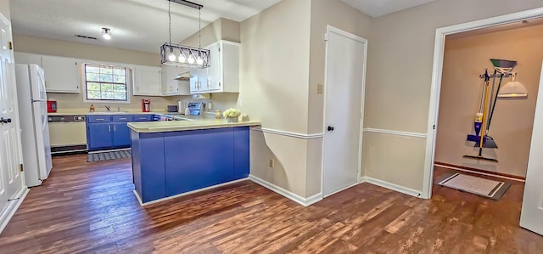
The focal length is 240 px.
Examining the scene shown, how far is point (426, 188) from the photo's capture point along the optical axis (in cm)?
295

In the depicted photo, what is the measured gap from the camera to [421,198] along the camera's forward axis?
9.69 ft

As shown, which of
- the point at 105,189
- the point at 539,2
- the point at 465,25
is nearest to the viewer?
the point at 539,2

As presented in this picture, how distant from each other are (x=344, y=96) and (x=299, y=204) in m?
1.45

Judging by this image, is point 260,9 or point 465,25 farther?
point 260,9

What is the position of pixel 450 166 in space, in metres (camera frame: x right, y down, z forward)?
(3.26, 0.73, 4.37)

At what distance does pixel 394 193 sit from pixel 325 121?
1356mm

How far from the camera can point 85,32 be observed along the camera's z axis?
4426mm

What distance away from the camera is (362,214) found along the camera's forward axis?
8.28 feet

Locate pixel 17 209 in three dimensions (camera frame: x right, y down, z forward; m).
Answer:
(-2.64, 0.86, 2.49)

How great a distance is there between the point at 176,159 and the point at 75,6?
246 cm

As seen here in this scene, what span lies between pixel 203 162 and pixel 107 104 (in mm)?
4234

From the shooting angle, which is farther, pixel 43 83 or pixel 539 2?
pixel 43 83

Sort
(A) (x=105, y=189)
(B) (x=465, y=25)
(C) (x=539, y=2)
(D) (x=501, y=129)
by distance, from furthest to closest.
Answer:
(D) (x=501, y=129)
(A) (x=105, y=189)
(B) (x=465, y=25)
(C) (x=539, y=2)

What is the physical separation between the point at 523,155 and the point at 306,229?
3.86 meters

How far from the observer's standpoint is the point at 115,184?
3264mm

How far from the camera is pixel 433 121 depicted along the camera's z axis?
2848 millimetres

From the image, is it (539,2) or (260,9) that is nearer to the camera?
(539,2)

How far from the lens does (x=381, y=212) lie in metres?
2.57

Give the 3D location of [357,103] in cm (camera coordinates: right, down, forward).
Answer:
(118, -33, 329)

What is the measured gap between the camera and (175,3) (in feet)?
10.0

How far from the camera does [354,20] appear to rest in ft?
9.99

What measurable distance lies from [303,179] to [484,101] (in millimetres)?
3510
